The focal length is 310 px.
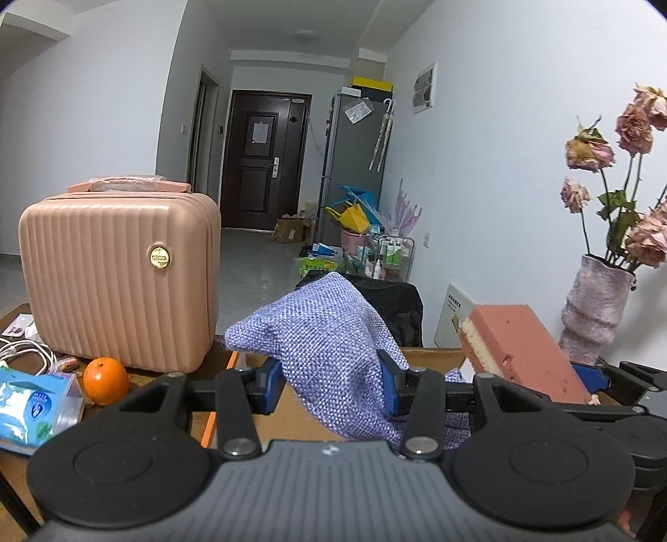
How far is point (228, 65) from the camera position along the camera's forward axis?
11.262ft

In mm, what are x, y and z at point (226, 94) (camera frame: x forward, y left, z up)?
(3713, 1512, 2635)

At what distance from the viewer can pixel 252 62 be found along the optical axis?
3587mm

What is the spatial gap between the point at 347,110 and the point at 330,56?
71.59 inches

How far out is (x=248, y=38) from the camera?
3041mm

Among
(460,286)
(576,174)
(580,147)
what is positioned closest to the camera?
(580,147)

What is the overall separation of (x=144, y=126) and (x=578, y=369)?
2850 millimetres

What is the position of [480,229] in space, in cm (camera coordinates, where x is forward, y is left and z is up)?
(126.8, -66.1, 22.1)

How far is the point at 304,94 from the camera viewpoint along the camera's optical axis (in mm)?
4010

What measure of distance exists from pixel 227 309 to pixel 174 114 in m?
1.827

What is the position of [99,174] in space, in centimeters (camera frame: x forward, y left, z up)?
(206.1, 204.9, 92.5)

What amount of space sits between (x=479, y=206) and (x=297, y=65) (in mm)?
3839

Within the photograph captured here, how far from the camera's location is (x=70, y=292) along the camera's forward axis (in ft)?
0.999

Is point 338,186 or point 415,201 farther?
point 338,186

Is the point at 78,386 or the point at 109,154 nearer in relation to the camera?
the point at 78,386

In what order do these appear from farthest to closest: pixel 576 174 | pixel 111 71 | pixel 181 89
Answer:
1. pixel 181 89
2. pixel 111 71
3. pixel 576 174

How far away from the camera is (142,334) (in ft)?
1.120

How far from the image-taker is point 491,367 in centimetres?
17.8

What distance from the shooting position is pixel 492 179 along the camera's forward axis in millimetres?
1168

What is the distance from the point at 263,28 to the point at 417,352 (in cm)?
394.9

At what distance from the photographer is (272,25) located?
105.31 inches

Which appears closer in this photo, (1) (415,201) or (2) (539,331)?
(2) (539,331)

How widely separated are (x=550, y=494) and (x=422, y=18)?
2.911 metres
